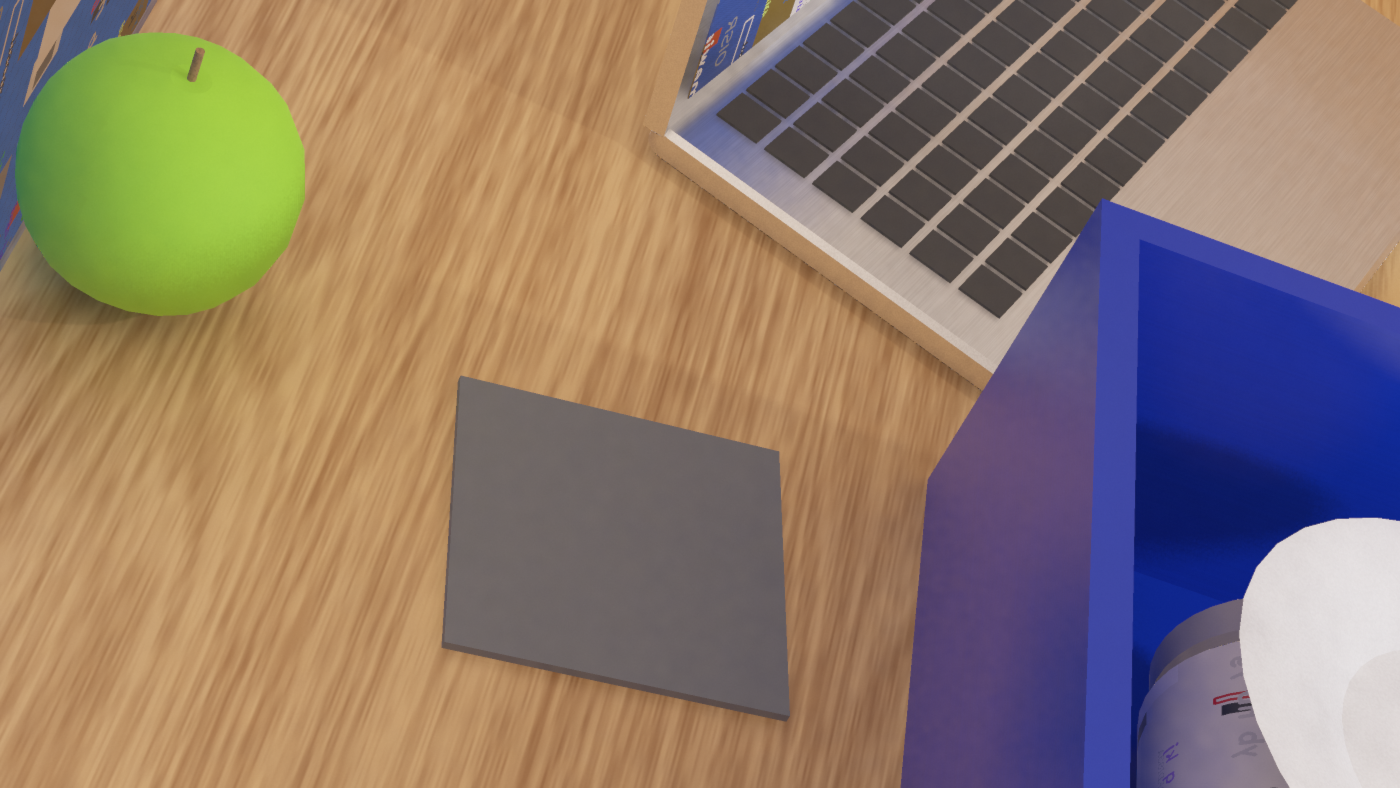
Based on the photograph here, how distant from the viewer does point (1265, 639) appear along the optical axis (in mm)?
754

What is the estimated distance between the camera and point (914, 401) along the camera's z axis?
91.1 cm

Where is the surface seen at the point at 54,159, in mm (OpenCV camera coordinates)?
(-168, -61, 781)

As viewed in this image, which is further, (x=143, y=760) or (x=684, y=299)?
(x=684, y=299)

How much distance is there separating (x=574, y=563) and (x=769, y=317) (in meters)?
0.133

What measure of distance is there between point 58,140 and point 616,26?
25.2 centimetres

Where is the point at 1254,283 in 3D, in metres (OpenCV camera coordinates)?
(0.150, -0.030, 0.809)

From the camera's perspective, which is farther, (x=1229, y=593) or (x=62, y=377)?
(x=1229, y=593)

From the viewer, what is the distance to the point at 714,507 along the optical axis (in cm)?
84.8

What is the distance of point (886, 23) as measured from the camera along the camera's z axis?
39.99 inches

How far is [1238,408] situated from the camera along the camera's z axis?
84.1 cm

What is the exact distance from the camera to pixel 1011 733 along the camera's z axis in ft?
2.384

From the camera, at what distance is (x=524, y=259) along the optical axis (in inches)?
35.16

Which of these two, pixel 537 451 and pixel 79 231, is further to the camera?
pixel 537 451

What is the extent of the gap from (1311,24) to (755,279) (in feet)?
0.974

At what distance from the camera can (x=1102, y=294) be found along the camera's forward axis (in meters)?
0.781

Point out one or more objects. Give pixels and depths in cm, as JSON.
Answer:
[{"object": "tile", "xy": [616, 550], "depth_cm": 82.4}]

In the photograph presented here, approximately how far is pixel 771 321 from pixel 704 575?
0.113 meters
